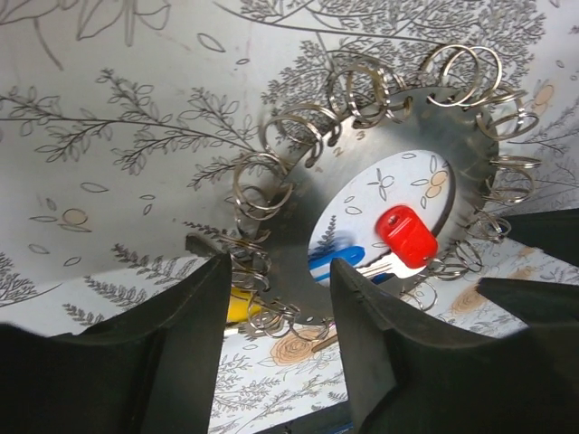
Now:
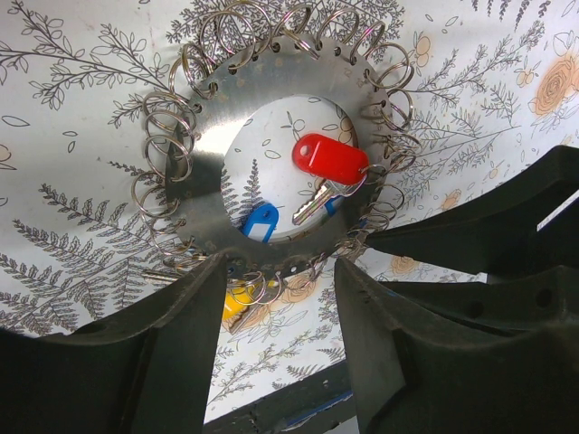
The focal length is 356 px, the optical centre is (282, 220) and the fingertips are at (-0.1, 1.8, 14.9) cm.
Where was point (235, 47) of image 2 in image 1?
[334, 107]
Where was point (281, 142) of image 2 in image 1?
[365, 199]
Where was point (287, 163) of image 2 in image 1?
[367, 219]
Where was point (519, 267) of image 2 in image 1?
out of view
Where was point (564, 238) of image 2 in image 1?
out of view
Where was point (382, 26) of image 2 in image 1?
[502, 76]
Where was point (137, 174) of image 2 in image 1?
[210, 233]
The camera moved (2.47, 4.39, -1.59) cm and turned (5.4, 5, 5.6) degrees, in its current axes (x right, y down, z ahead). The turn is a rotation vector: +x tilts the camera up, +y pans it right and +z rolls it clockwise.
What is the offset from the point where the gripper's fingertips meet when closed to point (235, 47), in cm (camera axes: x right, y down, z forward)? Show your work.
Same point in image 1: (334, 107)
Lens distortion: small
With the camera's turn undone = (334, 107) rotated by (-5.4, -5, -5.6) degrees = (292, 141)
Parallax in y = 141 - 47 = 94 px
Pixels from centre = 141 - 220 = -79 px
Depth = (focal length * move down - pixels from centre * move ahead) / parallax = (356 * 4.39 - (-79) * (-1.59)) / 94 = (1562.84 - 125.61) / 94 = 1437.23 / 94 = 15.3 cm
Right of the camera = (x - centre x) * depth / focal length = (235 - 282) * 15.3 / 356 = -2.0 cm
Down from the camera = (y - centre y) * depth / focal length = (47 - 220) * 15.3 / 356 = -7.4 cm
Offset = (right, down, depth) - fingertips = (-2.0, -7.4, 15.3) - (-0.1, 1.8, 14.9) = (-1.9, -9.2, 0.4) cm
Between the fingers? no
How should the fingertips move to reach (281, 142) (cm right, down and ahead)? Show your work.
Same point in image 1: (365, 199)
Lens distortion: small
With the camera's turn undone = (365, 199) rotated by (-5.4, -5, -5.6) degrees = (332, 226)
Parallax in y = 226 - 142 = 84 px
Pixels from centre = 226 - 220 = 6 px
Depth = (focal length * move down - pixels from centre * move ahead) / parallax = (356 * 4.39 - 6 * (-1.59)) / 84 = (1562.84 - (-9.54)) / 84 = 1572.38 / 84 = 18.7 cm
Right of the camera = (x - centre x) * depth / focal length = (281 - 282) * 18.7 / 356 = -0.1 cm
Down from the camera = (y - centre y) * depth / focal length = (142 - 220) * 18.7 / 356 = -4.1 cm
Offset = (right, down, depth) - fingertips = (-0.1, -4.1, 18.7) - (-0.1, 1.8, 14.9) = (0.0, -5.9, 3.8) cm
Between the fingers? no
